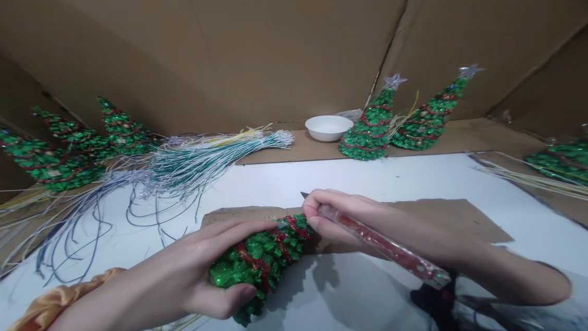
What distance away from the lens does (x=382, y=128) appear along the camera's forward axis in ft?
1.072

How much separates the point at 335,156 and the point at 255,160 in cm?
18.9

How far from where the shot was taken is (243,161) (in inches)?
15.24

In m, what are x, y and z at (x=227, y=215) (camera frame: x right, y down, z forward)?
(-0.115, 0.114, 0.271)

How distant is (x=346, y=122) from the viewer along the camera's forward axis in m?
0.441

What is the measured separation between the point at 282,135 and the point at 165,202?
31.3 cm

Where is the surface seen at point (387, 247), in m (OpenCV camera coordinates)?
(0.060, 0.071, 0.112)

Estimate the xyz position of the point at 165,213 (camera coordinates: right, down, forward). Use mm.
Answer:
(-232, 115, 274)

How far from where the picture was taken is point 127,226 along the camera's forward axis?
254mm

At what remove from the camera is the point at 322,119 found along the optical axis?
17.24 inches

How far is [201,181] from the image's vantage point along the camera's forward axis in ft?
1.094

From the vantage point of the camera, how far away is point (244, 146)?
393mm

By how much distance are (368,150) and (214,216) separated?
34.1cm

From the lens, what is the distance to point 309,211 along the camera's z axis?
0.164 m

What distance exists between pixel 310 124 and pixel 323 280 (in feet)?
1.315

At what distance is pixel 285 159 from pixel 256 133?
132 mm

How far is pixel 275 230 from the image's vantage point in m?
0.186
